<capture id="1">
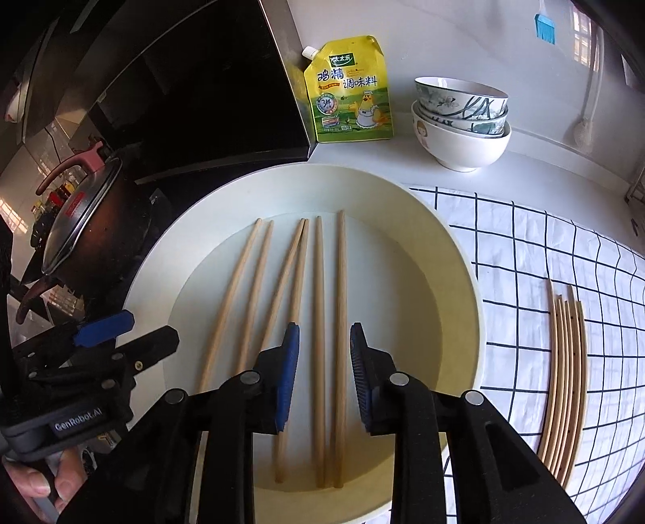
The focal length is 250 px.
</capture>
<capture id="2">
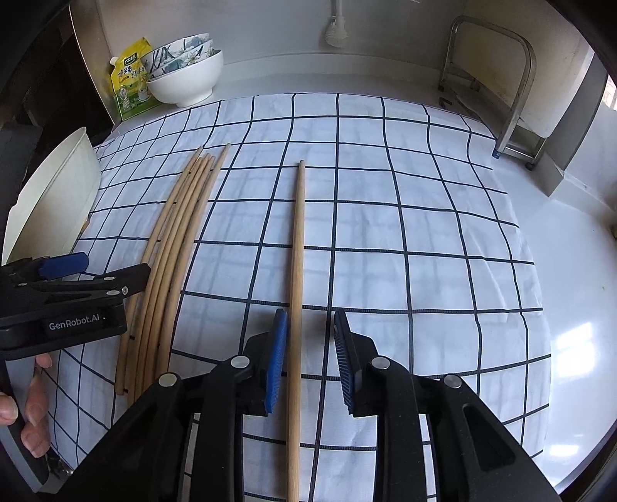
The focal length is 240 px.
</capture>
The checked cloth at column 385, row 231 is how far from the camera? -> 15.3 centimeters
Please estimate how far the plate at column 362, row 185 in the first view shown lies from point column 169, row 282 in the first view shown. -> 21.7 centimeters
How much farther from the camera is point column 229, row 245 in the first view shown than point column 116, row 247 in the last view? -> 9.8 centimeters
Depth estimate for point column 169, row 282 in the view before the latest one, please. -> 22.9 centimeters
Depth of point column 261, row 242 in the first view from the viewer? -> 24.9 centimeters
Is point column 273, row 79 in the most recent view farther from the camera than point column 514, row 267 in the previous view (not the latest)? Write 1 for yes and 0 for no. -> 1
